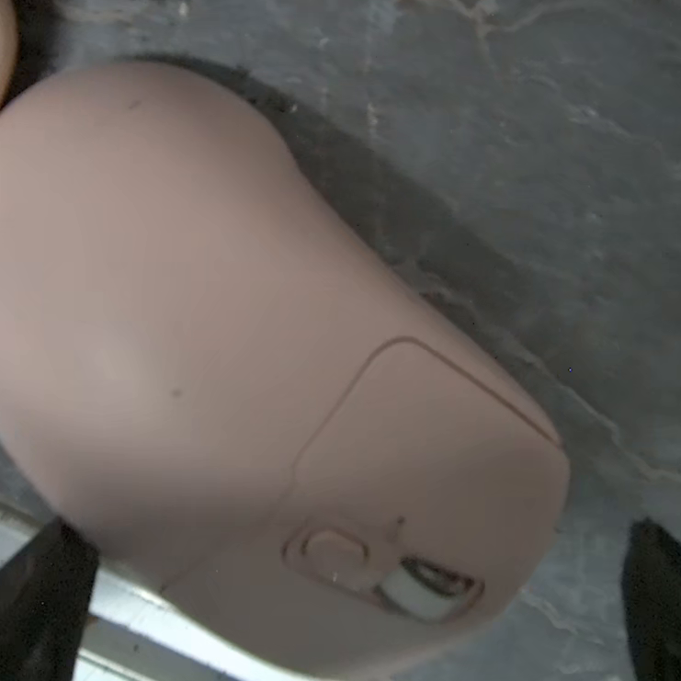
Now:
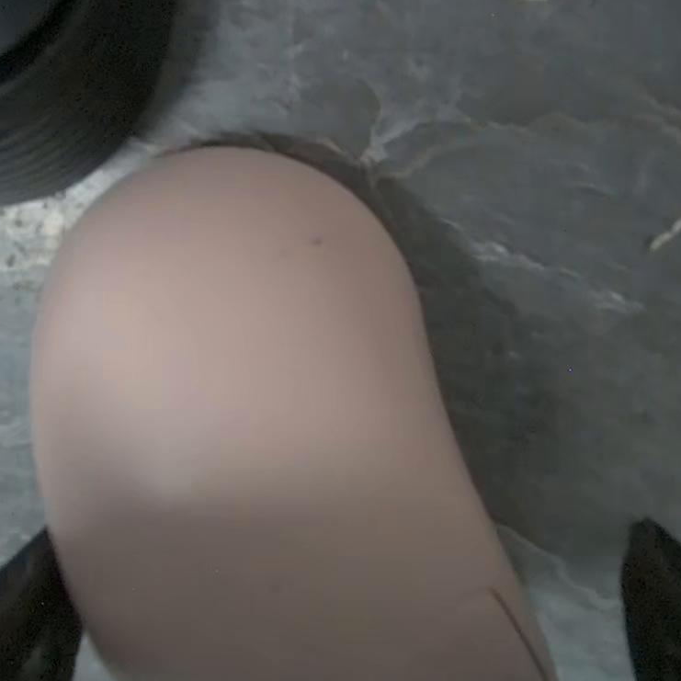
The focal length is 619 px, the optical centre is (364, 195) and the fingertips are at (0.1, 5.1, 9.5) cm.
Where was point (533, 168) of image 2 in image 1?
[630, 37]
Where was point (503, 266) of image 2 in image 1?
[592, 130]
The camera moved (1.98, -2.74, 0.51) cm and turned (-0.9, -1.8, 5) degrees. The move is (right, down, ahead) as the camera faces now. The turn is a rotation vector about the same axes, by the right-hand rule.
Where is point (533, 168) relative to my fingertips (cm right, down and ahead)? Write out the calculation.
Match in image 1: (630, 37)
Lens distortion: small
Corrected for the turn = (630, 37) rotated by (0.9, 1.8, -5) degrees = (639, 0)
Parallax in y = 0 − 168 = -168 px
Pixels from centre = 0 − 195 = -195 px
Depth = (focal length × move down − pixels from centre × move ahead) / parallax = (619 × (-2.74) − (-195) × 0.51) / (-168) = (-1696.06 − (-99.45)) / (-168) = -1596.61 / (-168) = 9.5 cm
Right of the camera = (x − centre x) × depth / focal length = (533 − 364) × 9.5 / 619 = 2.6 cm
Down from the camera = (y − centre y) × depth / focal length = (168 − 195) × 9.5 / 619 = -0.4 cm
Offset = (right, down, depth) − fingertips = (2.6, -0.4, 9.5) − (0.1, 5.1, 9.5) = (2.5, -5.5, 0.0) cm
Between the fingers? no
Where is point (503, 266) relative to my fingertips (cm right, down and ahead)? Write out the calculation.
Match in image 1: (592, 130)
Lens distortion: small
Corrected for the turn = (592, 130) rotated by (0.9, 1.8, -5) degrees = (608, 99)
Parallax in y = 99 − 266 = -167 px
Pixels from centre = 99 − 195 = -96 px
Depth = (focal length × move down − pixels from centre × move ahead) / parallax = (619 × (-2.74) − (-96) × 0.51) / (-167) = (-1696.06 − (-48.96)) / (-167) = -1647.1 / (-167) = 9.9 cm
Right of the camera = (x − centre x) × depth / focal length = (503 − 364) × 9.9 / 619 = 2.2 cm
Down from the camera = (y − centre y) × depth / focal length = (266 − 195) × 9.9 / 619 = 1.1 cm
Offset = (right, down, depth) − fingertips = (2.2, 1.1, 9.9) − (0.1, 5.1, 9.5) = (2.1, -4.0, 0.4) cm
Between the fingers? no
